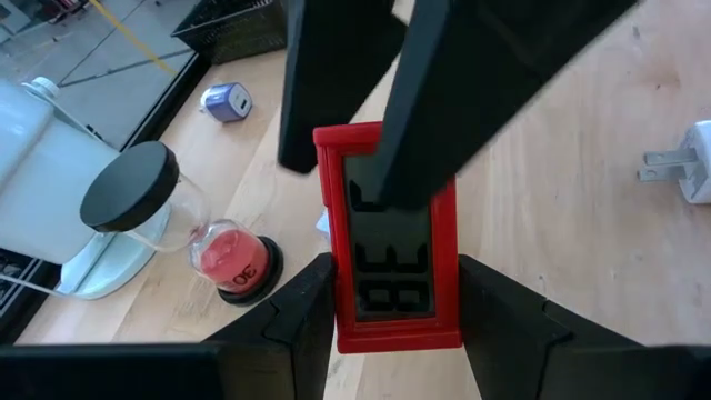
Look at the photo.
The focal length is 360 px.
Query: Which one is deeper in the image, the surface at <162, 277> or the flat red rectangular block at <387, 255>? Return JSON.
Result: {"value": "surface at <162, 277>"}
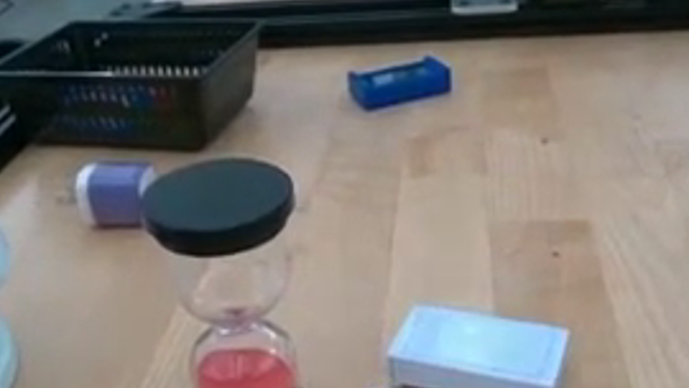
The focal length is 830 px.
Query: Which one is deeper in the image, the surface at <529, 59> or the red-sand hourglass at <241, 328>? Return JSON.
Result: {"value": "surface at <529, 59>"}
